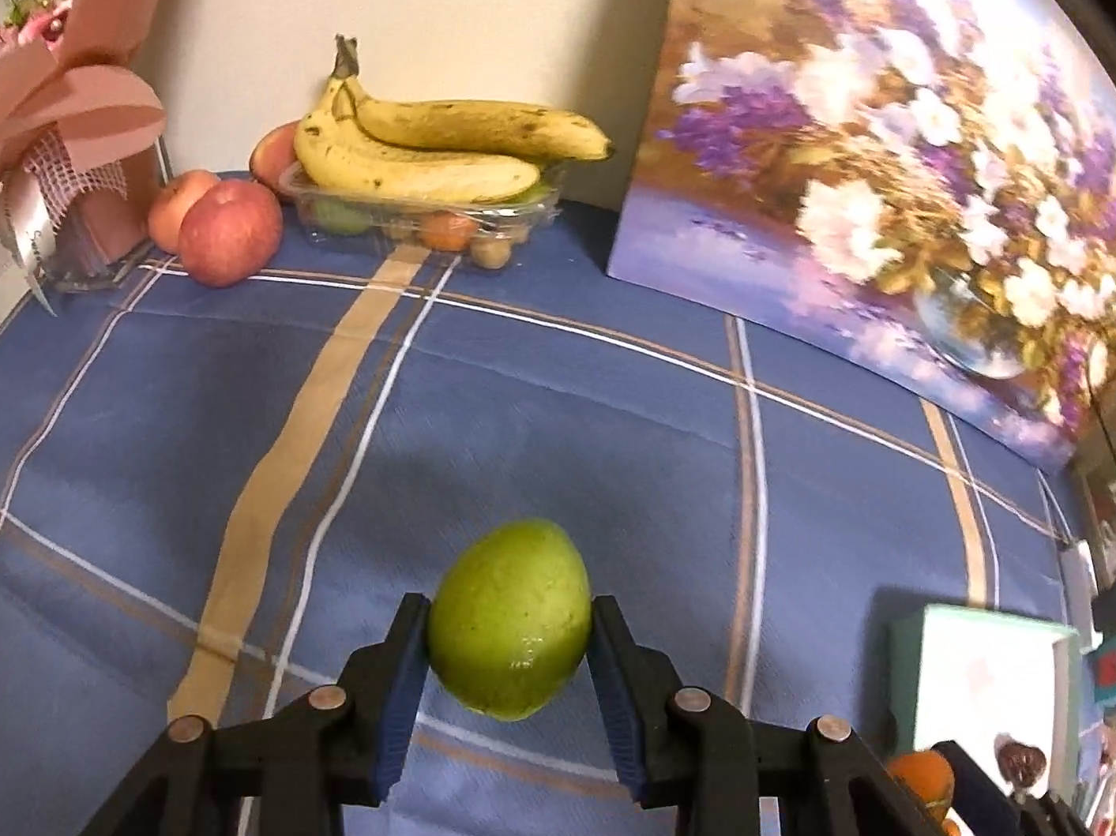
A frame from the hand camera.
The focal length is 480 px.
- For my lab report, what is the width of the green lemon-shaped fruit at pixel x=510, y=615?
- about 5 centimeters
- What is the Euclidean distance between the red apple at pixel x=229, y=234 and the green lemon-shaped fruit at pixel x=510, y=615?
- about 29 centimeters
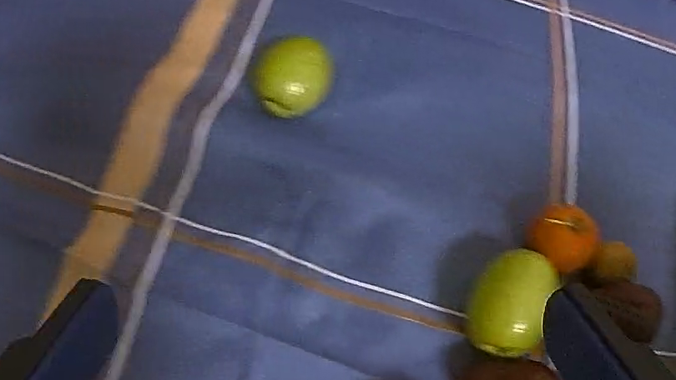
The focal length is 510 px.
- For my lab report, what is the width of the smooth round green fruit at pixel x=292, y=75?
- about 4 centimeters
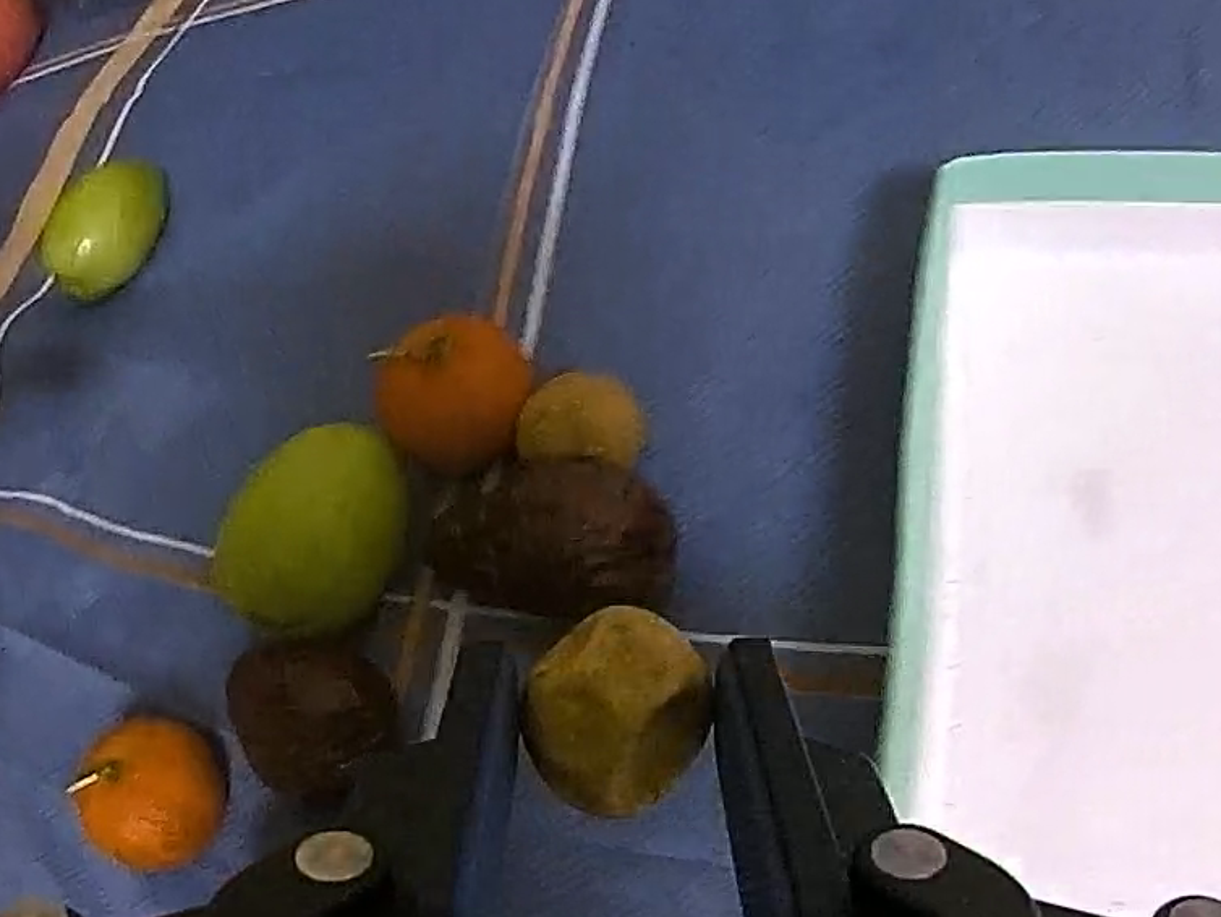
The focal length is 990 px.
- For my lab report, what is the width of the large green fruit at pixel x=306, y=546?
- about 4 centimeters
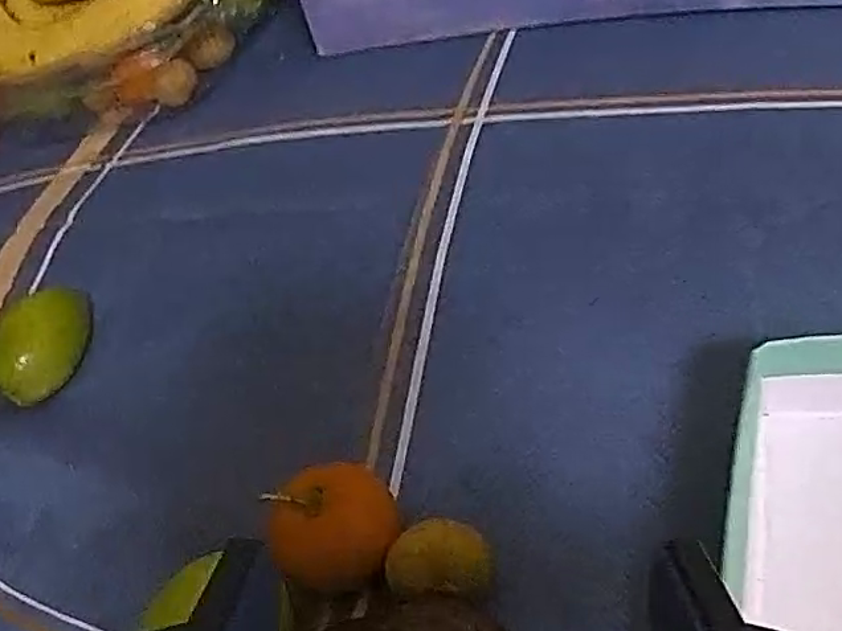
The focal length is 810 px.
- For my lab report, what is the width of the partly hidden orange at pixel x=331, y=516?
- about 3 centimeters
